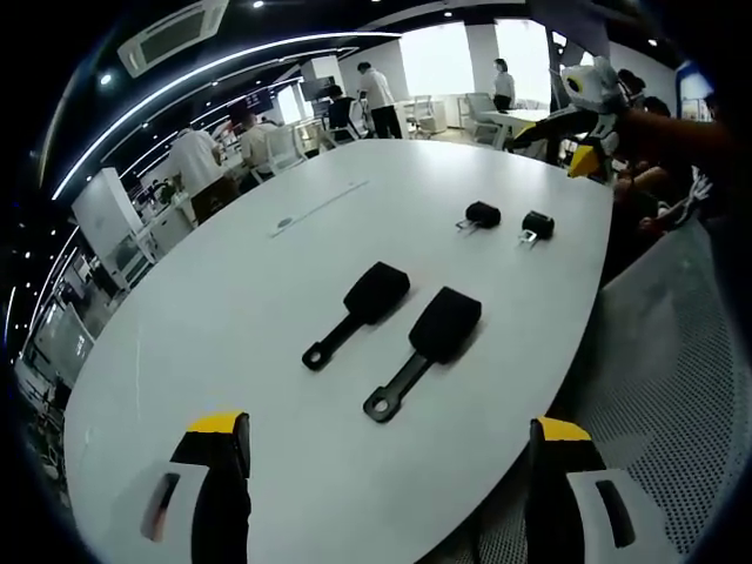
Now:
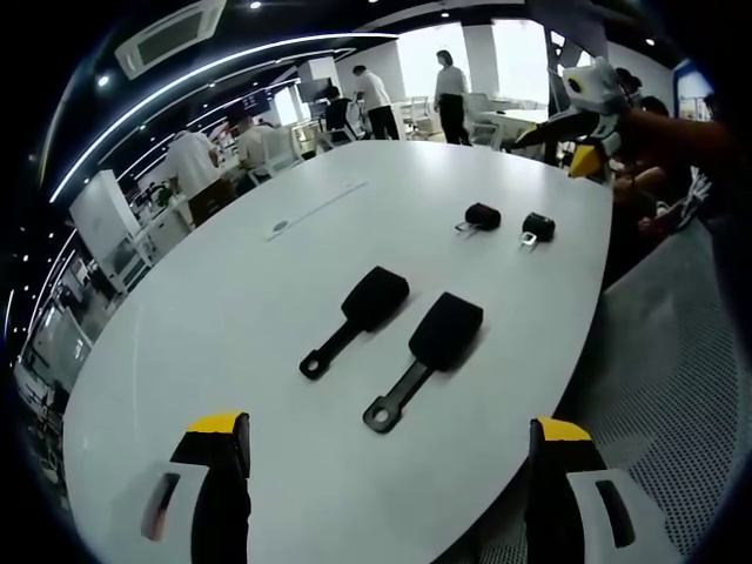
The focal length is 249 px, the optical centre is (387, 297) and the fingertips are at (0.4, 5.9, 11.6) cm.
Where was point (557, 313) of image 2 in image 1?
[555, 308]
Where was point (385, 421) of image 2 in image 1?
[385, 410]
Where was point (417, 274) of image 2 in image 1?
[418, 269]
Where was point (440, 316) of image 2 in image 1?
[439, 310]
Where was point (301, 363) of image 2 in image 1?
[304, 355]
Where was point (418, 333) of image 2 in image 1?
[418, 326]
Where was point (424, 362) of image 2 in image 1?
[424, 354]
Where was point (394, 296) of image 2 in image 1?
[395, 291]
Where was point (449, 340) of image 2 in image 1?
[448, 333]
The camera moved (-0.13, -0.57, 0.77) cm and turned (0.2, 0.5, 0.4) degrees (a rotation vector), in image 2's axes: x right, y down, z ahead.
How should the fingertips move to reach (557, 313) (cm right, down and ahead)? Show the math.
In image 1: (555, 308)
Lens distortion: too large to triangulate
Depth by eye ≈ 25.2 cm
Right of the camera ≈ 20.7 cm
Down from the camera ≈ 1.9 cm
From the fingertips = (right, down, depth) − fingertips = (20.7, 1.9, 25.2) − (0.4, 5.9, 11.6) = (20.3, -4.0, 13.6) cm
Would closing now pinch that exact spot? no
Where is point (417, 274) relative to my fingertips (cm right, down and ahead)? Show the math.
In image 1: (418, 269)
Lens distortion: small
Corrected for the turn = (418, 269) rotated by (-0.2, -0.5, -0.4) degrees = (416, 270)
Disparity in y = 270 − 274 = -4 px, too small to triangulate
Depth by eye ≈ 33.5 cm
Right of the camera = (x − centre x) × depth ÷ focal length = (417 − 387) × 33.5 ÷ 249 = 4.0 cm
Down from the camera = (y − centre y) × depth ÷ focal length = (274 − 297) × 33.5 ÷ 249 = -3.1 cm
From the fingertips = (right, down, depth) − fingertips = (4.0, -3.1, 33.5) − (0.4, 5.9, 11.6) = (3.6, -9.0, 21.9) cm
Would closing now pinch that exact spot? no
